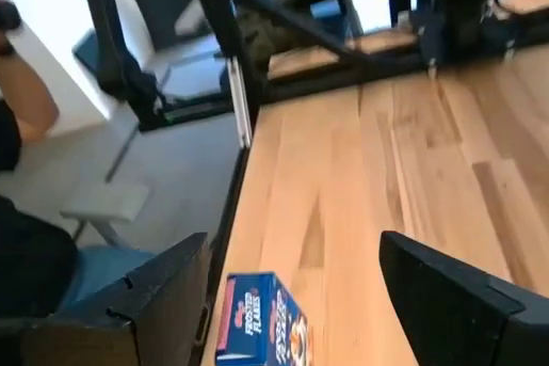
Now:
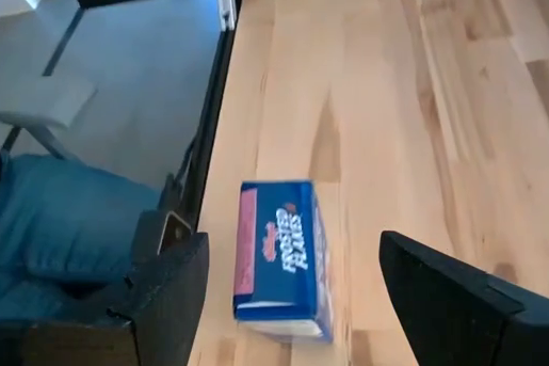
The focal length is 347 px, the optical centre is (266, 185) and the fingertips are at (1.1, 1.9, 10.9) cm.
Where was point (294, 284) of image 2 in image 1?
[253, 343]
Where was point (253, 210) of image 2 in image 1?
[231, 294]
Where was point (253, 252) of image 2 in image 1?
[228, 321]
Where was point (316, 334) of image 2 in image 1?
out of view
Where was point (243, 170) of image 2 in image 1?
[251, 261]
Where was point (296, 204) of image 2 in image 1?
[259, 289]
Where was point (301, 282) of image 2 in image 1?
[258, 341]
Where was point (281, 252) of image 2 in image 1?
[245, 321]
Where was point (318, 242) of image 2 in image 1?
[279, 315]
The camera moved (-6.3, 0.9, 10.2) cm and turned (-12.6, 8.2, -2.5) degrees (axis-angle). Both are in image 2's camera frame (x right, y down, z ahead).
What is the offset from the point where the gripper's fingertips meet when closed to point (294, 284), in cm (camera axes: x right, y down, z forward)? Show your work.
Same point in image 1: (253, 343)
Lens distortion: small
Without the rotation = (253, 343) rotated by (12.6, -8.2, 2.5) degrees = (200, 258)
Shift in x = 200 − 294 = -94 px
Pixels from centre = 200 − 266 = -66 px
Depth = (focal length × move right − pixels from centre × move ahead) / shift = (347 × (-6.3) − (-66) × 10.2) / (-94) = (-2186.1 − (-673.2)) / (-94) = -1512.9 / (-94) = 16.1 cm
Right of the camera = (x − centre x) × depth / focal length = (294 − 266) × 16.1 / 347 = 1.3 cm
Down from the camera = (y − centre y) × depth / focal length = (284 − 185) × 16.1 / 347 = 4.6 cm
From the fingertips = (right, down, depth) − fingertips = (1.3, 4.6, 16.1) − (1.1, 1.9, 10.9) = (0.2, 2.7, 5.2) cm
If I closed now, would that point be between the fingertips? no
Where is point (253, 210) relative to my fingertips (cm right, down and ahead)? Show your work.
Same point in image 1: (231, 294)
Lens distortion: small
Without the rotation = (231, 294) rotated by (12.6, -8.2, 2.5) degrees = (179, 213)
Shift in x = 179 − 253 = -74 px
Pixels from centre = 179 − 266 = -87 px
Depth = (focal length × move right − pixels from centre × move ahead) / shift = (347 × (-6.3) − (-87) × 10.2) / (-74) = (-2186.1 − (-887.4)) / (-74) = -1298.7 / (-74) = 17.6 cm
Right of the camera = (x − centre x) × depth / focal length = (253 − 266) × 17.6 / 347 = -0.7 cm
Down from the camera = (y − centre y) × depth / focal length = (210 − 185) × 17.6 / 347 = 1.3 cm
From the fingertips = (right, down, depth) − fingertips = (-0.7, 1.3, 17.6) − (1.1, 1.9, 10.9) = (-1.8, -0.6, 6.7) cm
If I closed now, would that point be between the fingertips? no
